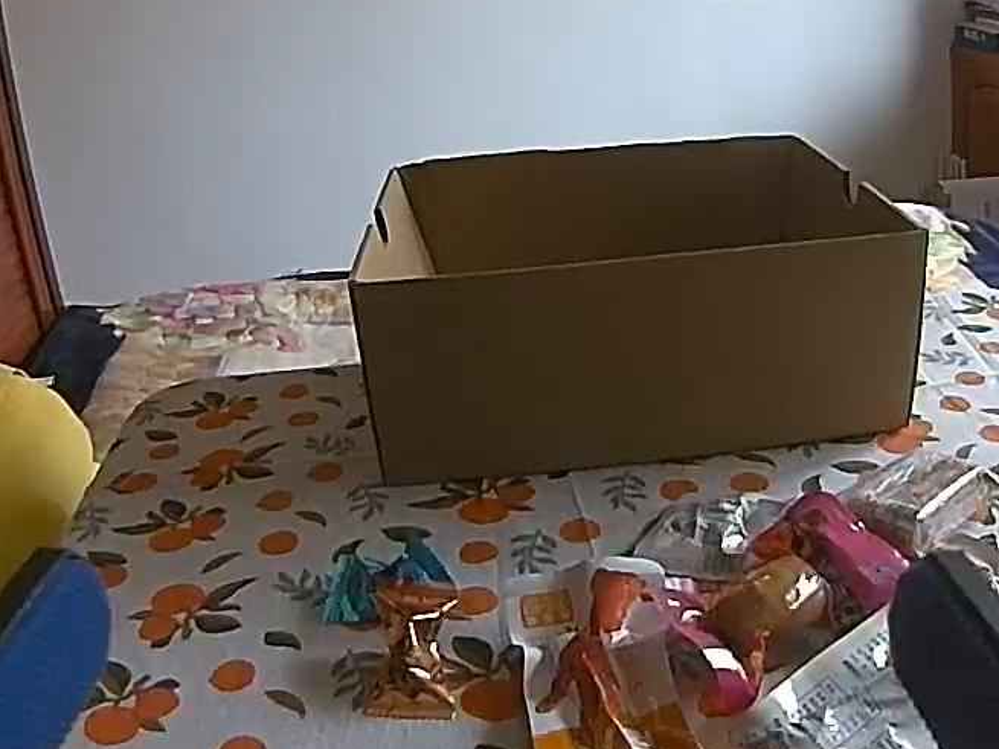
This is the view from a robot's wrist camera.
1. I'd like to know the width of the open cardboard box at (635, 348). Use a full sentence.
The physical width of the open cardboard box at (635, 348) comes out to 29.9 cm.
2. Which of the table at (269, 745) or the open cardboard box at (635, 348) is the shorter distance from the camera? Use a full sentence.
When the table at (269, 745) and the open cardboard box at (635, 348) are compared by distance to the camera, the closer is the table.
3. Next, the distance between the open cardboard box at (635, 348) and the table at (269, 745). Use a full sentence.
The straight-line distance between the open cardboard box at (635, 348) and the table at (269, 745) is 26.0 cm.
